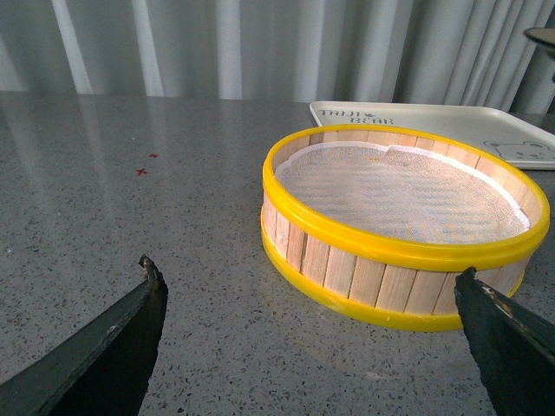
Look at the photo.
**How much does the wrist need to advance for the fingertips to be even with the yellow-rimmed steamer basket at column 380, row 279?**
8.3 cm.

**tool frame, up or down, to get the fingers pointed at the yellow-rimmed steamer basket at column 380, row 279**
Down.

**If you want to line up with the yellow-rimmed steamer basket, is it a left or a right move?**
Right.

